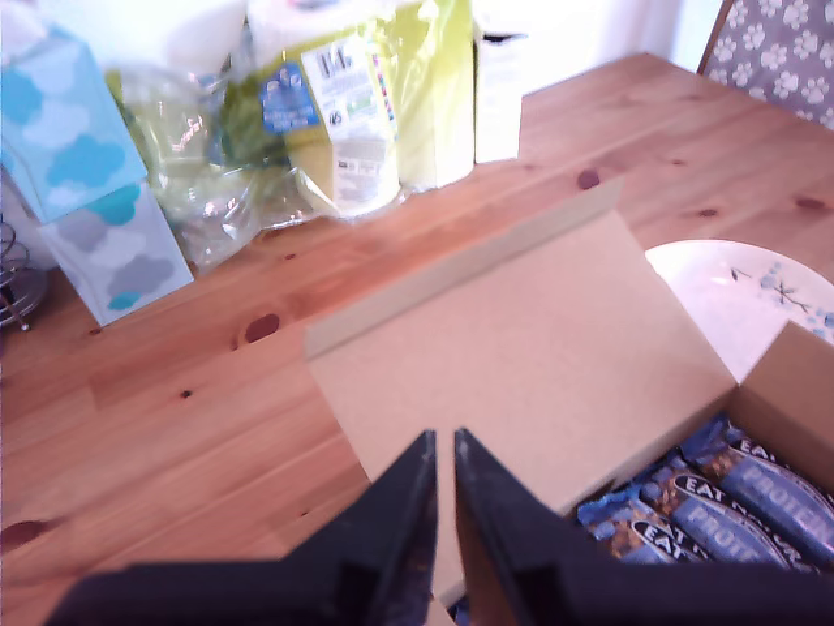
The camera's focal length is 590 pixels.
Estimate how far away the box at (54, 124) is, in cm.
44.3
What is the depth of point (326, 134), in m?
0.566
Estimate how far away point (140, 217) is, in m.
0.547
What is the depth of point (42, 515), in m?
0.442
